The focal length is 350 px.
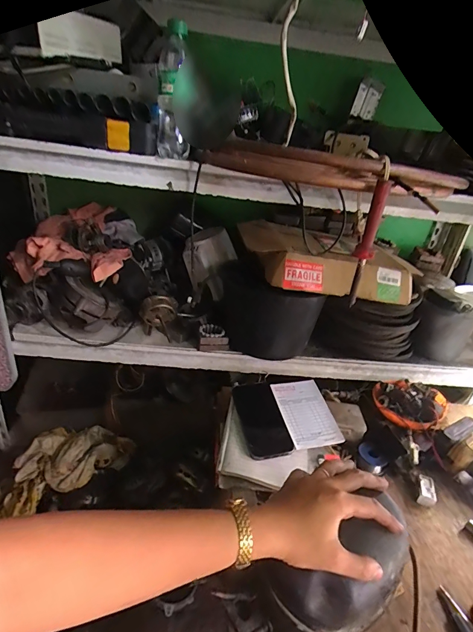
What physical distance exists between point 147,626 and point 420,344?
837mm

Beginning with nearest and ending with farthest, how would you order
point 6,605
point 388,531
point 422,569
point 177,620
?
point 6,605
point 388,531
point 422,569
point 177,620

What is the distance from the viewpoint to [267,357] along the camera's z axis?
0.803 metres

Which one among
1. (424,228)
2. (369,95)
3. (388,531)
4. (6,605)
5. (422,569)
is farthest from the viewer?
(424,228)

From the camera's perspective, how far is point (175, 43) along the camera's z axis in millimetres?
552

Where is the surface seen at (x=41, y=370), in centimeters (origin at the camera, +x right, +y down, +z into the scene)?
(-57.3, 16.1, 103.2)

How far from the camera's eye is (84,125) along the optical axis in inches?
22.94

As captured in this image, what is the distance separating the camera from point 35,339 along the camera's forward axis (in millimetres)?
743

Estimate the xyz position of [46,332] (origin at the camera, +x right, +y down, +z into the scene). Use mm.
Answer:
(-407, 34, 748)

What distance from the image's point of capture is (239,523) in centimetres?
33.0

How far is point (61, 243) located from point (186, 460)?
0.580 metres

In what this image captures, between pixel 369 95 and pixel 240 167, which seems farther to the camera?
pixel 369 95

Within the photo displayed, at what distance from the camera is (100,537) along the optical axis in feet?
0.933

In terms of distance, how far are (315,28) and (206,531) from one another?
1056mm

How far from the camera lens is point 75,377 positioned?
107.7 centimetres

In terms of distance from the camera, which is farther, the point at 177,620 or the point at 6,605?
the point at 177,620

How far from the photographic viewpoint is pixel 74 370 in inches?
42.16

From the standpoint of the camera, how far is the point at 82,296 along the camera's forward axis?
0.713 m

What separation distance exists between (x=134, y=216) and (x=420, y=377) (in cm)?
84.8

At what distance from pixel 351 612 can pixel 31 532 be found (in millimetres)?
303

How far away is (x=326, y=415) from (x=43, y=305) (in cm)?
63.5

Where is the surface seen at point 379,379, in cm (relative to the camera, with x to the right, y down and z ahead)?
(34.1, 15.2, 83.7)

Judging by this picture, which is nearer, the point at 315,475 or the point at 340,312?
the point at 315,475
